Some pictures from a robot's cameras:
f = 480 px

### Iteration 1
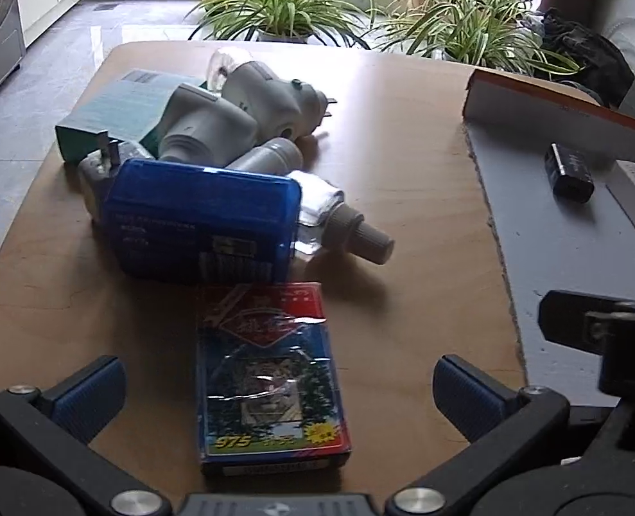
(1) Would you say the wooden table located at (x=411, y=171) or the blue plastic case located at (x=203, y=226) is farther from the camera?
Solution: The wooden table, by depth.
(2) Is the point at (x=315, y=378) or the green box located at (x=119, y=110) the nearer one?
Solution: The point at (x=315, y=378) is the nearer one.

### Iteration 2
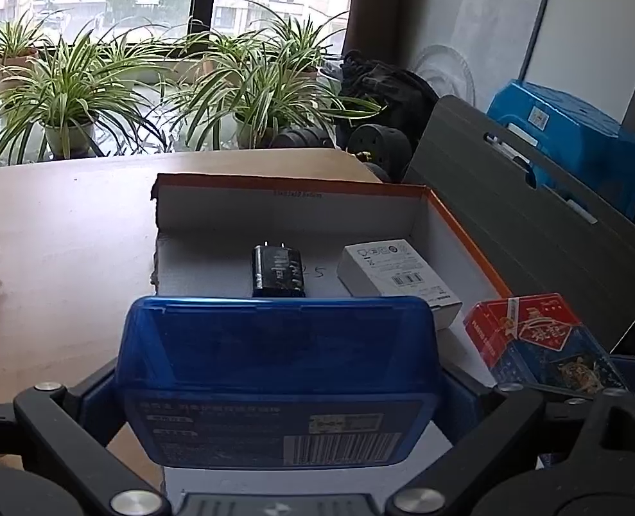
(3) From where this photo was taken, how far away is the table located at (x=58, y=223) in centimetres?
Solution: About 34.4cm from the camera.
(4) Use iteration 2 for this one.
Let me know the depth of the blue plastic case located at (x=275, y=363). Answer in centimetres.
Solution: 11.7cm.
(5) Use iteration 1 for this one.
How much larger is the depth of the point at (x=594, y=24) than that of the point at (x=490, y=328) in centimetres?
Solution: 122.5cm behind.
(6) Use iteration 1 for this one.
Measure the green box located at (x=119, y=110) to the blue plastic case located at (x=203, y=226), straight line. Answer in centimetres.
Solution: Looks like 15.1cm.
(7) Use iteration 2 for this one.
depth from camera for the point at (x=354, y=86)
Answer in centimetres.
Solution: Roughly 141.8cm.
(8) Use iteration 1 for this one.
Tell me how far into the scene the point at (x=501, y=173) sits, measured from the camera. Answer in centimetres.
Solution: Depth: 35.4cm.
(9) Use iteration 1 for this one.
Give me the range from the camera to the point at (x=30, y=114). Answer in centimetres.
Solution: The point at (x=30, y=114) sits about 98.6cm away.
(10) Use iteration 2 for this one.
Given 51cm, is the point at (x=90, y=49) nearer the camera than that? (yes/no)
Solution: no
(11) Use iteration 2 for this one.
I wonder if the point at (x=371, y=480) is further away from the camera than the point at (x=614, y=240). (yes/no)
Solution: no
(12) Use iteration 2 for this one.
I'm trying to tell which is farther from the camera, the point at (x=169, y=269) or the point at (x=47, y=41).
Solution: The point at (x=47, y=41) is more distant.
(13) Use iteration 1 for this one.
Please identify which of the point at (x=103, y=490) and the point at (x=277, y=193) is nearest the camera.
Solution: Closer: the point at (x=103, y=490)
